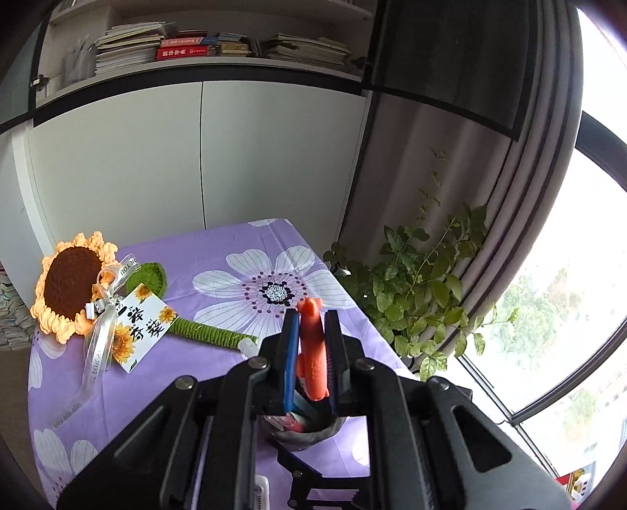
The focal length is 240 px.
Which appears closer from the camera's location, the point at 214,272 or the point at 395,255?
the point at 214,272

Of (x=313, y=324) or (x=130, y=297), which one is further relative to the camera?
(x=130, y=297)

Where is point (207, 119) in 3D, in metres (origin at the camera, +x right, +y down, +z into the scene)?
(-0.268, -0.342, 0.490)

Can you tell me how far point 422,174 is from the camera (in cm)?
66.2

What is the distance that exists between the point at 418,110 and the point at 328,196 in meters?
0.448

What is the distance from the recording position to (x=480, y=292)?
56.6 cm

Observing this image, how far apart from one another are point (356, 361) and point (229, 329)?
0.266m

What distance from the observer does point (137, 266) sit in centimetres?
29.1

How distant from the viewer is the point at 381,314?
0.547m

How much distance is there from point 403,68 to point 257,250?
668mm

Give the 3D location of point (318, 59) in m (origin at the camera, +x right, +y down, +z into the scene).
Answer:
(0.011, -0.658, 0.606)

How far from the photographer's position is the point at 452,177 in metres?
0.571

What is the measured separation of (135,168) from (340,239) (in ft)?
2.831

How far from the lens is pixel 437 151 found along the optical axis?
0.596 meters

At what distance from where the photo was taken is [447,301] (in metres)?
0.573

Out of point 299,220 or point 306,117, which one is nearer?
point 306,117

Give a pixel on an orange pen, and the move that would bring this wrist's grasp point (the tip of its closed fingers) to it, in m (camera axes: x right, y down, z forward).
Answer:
[311,345], offset (-0.001, 0.011, -0.014)

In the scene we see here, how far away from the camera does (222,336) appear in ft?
0.897
